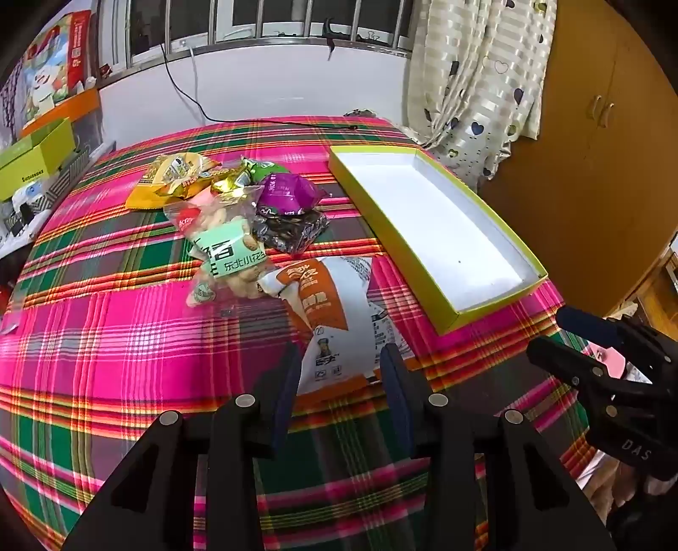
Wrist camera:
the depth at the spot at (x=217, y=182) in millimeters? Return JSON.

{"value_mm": 239}

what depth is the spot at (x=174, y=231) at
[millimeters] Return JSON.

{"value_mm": 240}

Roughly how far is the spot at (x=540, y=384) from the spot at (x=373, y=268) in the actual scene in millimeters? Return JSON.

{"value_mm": 194}

